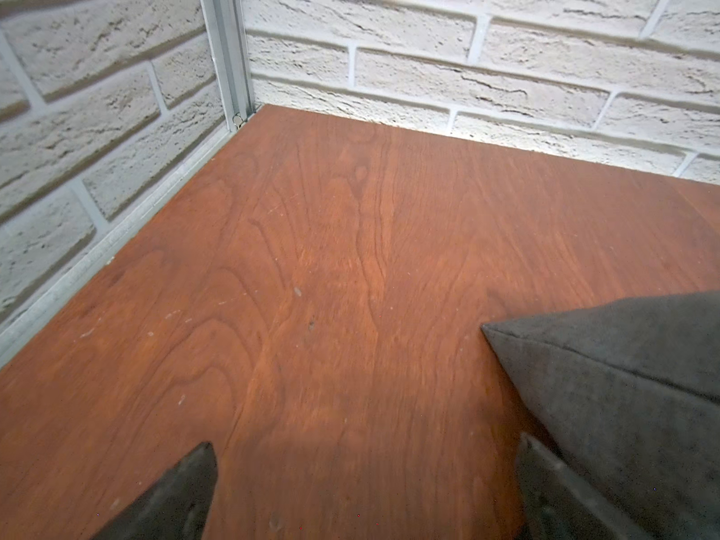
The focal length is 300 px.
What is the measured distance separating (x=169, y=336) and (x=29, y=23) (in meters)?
0.209

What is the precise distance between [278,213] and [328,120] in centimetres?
18.0

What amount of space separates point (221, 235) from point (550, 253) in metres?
0.269

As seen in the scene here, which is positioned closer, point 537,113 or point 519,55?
point 519,55

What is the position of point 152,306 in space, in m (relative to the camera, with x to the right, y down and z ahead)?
(-0.127, 0.021, 0.190)

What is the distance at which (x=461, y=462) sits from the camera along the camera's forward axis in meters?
0.139

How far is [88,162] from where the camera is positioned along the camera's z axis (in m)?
0.252

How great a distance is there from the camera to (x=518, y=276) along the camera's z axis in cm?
23.1

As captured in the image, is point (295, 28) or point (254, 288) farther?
point (295, 28)

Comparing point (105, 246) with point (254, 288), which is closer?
point (254, 288)

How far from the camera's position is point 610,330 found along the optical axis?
113mm

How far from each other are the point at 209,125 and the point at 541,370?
16.70 inches

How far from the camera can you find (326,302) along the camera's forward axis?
0.654 ft

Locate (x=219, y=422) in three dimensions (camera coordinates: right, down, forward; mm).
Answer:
(-67, 69, 146)

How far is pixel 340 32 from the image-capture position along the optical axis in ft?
1.220

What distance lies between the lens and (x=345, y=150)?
1.118 ft

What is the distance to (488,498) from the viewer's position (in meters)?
0.130

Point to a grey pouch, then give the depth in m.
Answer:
(668, 398), 0.085 m
